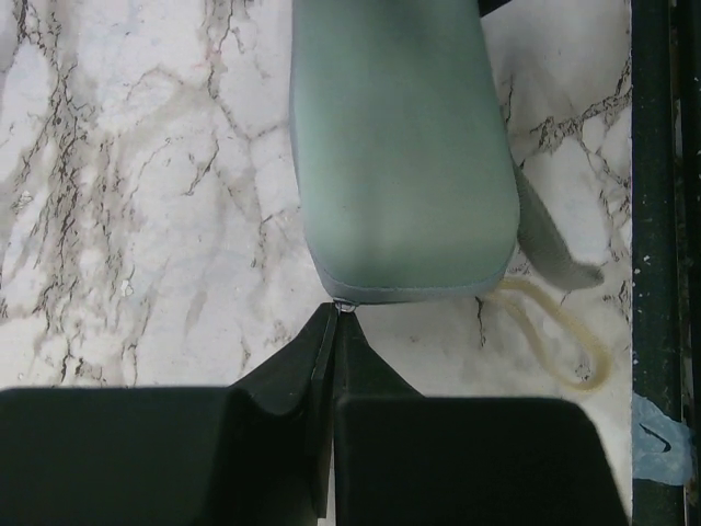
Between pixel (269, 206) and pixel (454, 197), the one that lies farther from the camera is pixel (269, 206).
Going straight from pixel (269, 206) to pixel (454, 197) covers 9.7 cm.
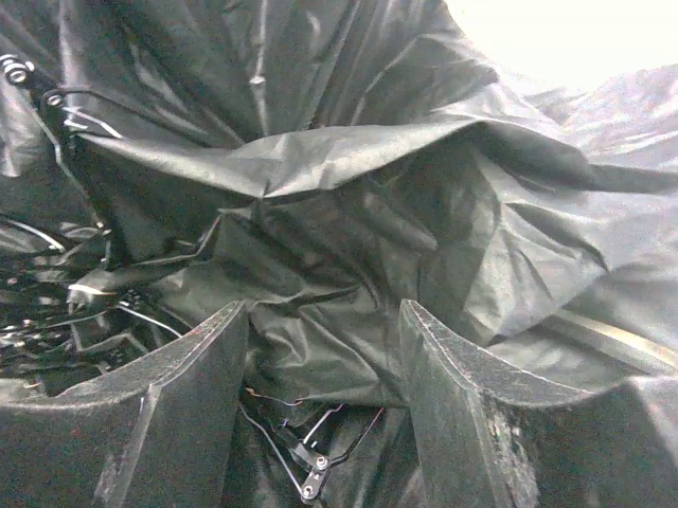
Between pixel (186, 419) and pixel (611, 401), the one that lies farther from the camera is pixel (186, 419).
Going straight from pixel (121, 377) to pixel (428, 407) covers 7.1 cm.
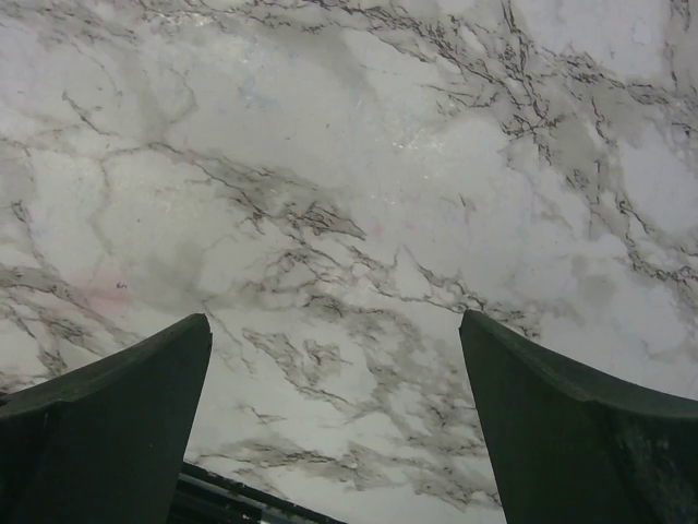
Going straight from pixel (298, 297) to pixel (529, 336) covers 16.3 cm.
